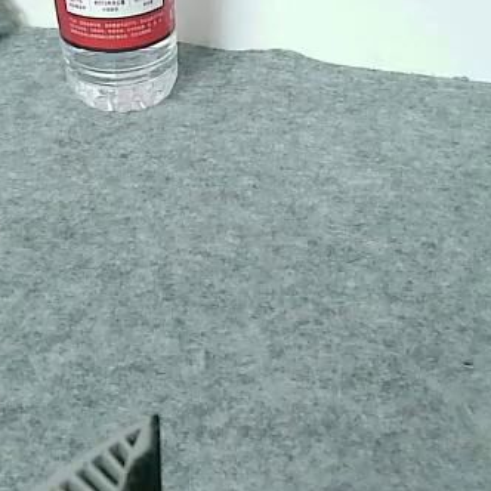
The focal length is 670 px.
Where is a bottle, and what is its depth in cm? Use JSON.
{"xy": [117, 31], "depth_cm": 33.0}
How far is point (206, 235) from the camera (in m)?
0.293
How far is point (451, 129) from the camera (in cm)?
34.8
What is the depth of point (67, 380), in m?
0.240
